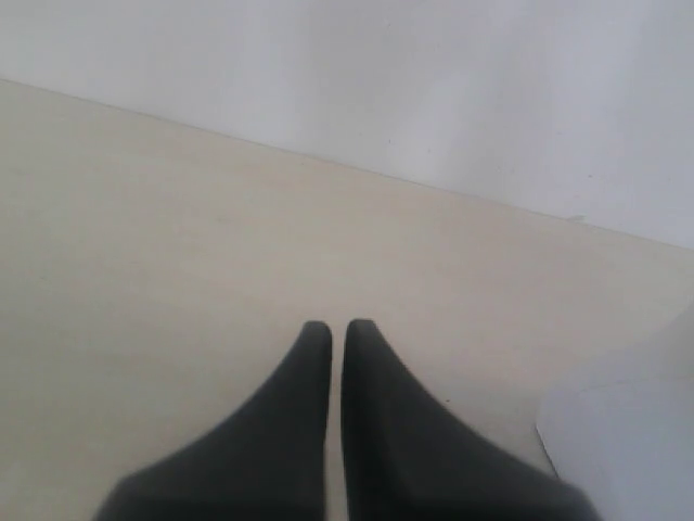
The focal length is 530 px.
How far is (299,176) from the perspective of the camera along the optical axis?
65.5 cm

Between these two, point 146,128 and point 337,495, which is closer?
point 337,495

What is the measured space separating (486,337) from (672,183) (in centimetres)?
42.3

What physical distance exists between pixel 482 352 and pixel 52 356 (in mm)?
327

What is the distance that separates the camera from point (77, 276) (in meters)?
0.414

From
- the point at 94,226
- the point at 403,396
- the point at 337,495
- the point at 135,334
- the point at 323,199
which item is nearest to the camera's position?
the point at 403,396

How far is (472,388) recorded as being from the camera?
16.52 inches

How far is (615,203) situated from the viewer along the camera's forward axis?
29.03 inches

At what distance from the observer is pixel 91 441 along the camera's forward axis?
307 mm

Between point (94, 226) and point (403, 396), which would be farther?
point (94, 226)

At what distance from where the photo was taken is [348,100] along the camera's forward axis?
2.184ft

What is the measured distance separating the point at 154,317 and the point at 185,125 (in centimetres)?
36.7

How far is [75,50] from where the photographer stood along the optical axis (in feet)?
2.107

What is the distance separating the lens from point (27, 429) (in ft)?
0.996

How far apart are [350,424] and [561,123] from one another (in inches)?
25.96

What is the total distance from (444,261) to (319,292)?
166mm

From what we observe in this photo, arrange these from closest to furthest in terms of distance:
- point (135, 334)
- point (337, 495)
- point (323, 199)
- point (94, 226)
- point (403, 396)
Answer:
point (403, 396) → point (337, 495) → point (135, 334) → point (94, 226) → point (323, 199)

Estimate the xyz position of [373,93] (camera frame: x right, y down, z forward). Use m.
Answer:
(0.035, -0.176, 0.660)

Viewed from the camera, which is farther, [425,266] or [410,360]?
[425,266]

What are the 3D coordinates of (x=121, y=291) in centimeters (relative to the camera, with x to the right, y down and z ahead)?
(-17.1, 4.2, 41.2)

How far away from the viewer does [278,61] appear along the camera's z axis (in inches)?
25.27

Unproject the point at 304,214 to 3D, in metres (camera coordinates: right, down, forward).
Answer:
(-0.044, -0.024, 0.579)

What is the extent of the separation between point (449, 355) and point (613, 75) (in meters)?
0.420
